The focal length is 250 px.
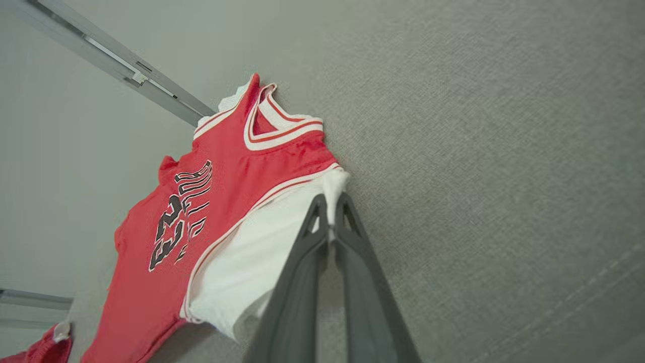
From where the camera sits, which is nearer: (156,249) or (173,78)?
(156,249)

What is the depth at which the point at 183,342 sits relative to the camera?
0.230m

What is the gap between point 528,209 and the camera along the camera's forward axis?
132 millimetres

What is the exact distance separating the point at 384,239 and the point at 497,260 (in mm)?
63

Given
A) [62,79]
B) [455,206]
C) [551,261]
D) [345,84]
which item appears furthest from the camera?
[62,79]

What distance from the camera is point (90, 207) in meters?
0.780

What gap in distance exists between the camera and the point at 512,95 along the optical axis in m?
0.159

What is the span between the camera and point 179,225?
11.59 inches

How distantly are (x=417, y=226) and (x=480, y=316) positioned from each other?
0.188 ft

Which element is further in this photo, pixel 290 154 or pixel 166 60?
pixel 166 60

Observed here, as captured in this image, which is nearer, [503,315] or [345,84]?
[503,315]

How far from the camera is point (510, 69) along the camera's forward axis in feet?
0.545

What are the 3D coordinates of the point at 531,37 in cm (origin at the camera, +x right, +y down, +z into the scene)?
(14.8, -10.0, 16.7)

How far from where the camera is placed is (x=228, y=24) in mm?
610

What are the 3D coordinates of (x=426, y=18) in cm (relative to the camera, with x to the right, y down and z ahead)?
(10.1, -15.5, 23.5)

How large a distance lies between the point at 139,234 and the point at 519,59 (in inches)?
19.66

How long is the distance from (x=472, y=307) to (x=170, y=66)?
2.521ft

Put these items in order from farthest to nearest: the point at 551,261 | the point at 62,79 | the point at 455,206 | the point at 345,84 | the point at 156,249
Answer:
1. the point at 62,79
2. the point at 156,249
3. the point at 345,84
4. the point at 455,206
5. the point at 551,261

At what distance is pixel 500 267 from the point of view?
130 millimetres

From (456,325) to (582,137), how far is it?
125mm

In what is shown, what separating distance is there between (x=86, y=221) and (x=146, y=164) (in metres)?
0.316

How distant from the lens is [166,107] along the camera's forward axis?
0.679 metres

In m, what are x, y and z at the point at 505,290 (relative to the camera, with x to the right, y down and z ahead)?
(0.097, 0.058, 0.127)
